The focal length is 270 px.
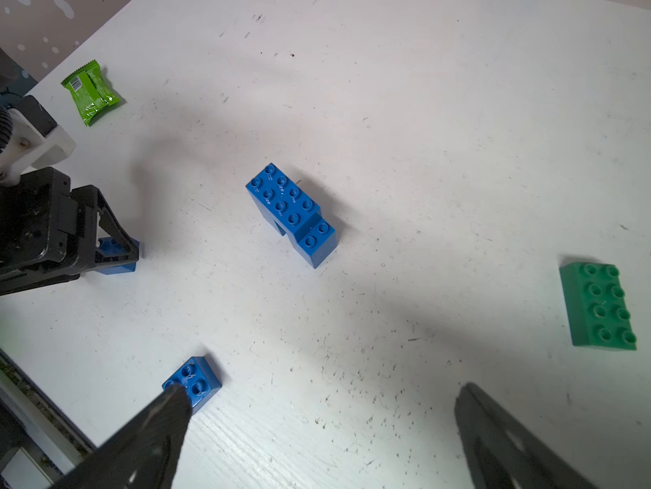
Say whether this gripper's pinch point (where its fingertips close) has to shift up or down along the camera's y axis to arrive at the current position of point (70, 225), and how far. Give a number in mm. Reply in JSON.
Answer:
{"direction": "up", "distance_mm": 62}

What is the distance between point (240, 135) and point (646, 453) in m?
0.45

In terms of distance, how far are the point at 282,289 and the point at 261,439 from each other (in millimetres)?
116

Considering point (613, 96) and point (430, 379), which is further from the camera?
point (613, 96)

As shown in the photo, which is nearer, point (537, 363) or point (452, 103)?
point (537, 363)

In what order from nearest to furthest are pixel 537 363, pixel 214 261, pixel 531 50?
pixel 537 363 → pixel 214 261 → pixel 531 50

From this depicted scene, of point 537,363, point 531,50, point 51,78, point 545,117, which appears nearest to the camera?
point 537,363

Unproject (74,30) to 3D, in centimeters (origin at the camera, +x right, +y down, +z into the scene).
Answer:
(-42.6, -33.8, 45.5)

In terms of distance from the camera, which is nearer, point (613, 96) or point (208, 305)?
point (208, 305)

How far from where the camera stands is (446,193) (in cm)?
28.7

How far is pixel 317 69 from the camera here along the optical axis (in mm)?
362

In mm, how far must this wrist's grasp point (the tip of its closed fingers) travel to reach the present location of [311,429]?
157

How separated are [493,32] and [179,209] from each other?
0.45 metres

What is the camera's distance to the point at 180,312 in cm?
26.5

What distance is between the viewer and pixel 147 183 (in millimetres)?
319

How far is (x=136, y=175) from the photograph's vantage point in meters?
0.32

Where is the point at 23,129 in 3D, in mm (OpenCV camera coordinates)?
(-226, -80, 201)

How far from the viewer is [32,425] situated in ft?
0.79

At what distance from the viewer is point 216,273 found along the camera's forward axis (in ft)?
0.90

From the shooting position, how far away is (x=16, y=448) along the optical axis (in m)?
0.23

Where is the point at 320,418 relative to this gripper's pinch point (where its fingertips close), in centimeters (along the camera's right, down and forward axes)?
(-0.4, 8.3, 13.1)

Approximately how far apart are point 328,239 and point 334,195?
0.235 feet

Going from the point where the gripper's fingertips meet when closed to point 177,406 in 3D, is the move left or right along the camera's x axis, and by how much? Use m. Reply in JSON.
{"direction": "left", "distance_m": 0.048}

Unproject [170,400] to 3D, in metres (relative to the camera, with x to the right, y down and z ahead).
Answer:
(-0.049, 0.045, 0.086)

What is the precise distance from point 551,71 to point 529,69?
0.080 ft

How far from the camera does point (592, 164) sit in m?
0.29

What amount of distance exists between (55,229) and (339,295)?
8.46 inches
